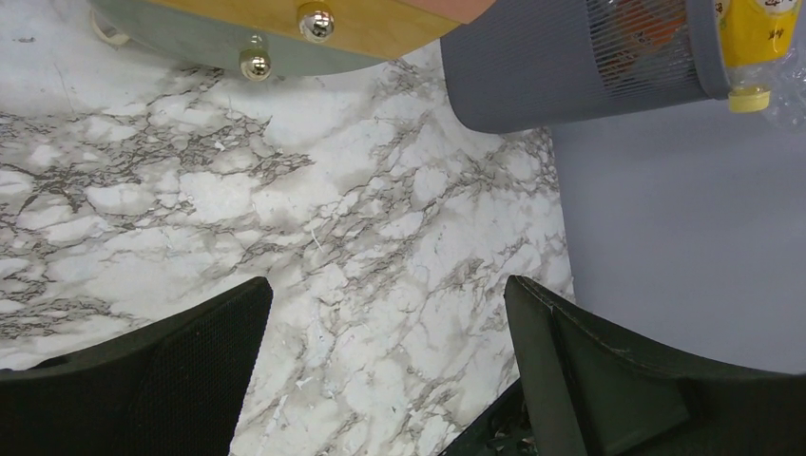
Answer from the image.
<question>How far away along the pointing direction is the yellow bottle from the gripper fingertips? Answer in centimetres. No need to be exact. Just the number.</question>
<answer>28</answer>
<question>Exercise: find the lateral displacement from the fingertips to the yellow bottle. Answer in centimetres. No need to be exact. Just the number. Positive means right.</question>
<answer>+31</answer>
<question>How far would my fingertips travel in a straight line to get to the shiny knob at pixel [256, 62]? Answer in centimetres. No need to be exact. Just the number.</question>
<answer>23</answer>
